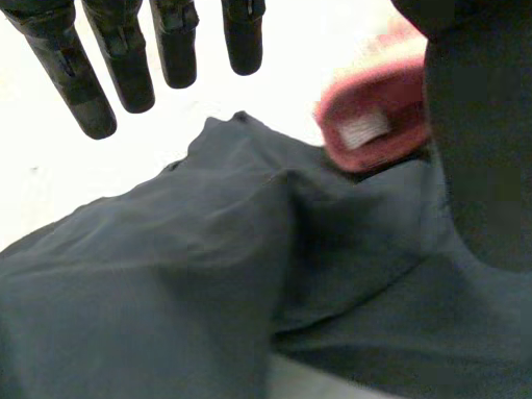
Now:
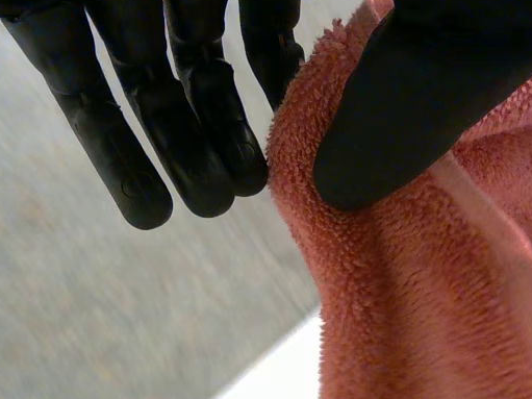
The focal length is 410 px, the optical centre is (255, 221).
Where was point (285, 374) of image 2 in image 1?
[149, 171]
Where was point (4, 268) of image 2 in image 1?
out of view
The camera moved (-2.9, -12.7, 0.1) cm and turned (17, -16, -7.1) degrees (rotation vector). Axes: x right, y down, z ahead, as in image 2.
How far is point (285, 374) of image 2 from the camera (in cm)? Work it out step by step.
In image 1: (149, 171)
Lens distortion: small
Corrected for the turn = (149, 171) rotated by (-17, 16, 7.1) degrees = (265, 288)
Parallax in y = 288 - 374 = -86 px
Pixels from centre = 288 - 221 = 67 px
Depth = (focal length * move down - pixels from centre * move ahead) / parallax = (410 * (-12.7) - 67 * 0.1) / (-86) = (-5207 - 6.7) / (-86) = -5213.7 / (-86) = 60.6 cm
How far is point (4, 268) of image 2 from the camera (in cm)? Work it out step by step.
In image 1: out of view, so can't triangulate
Depth ≈ 59.1 cm
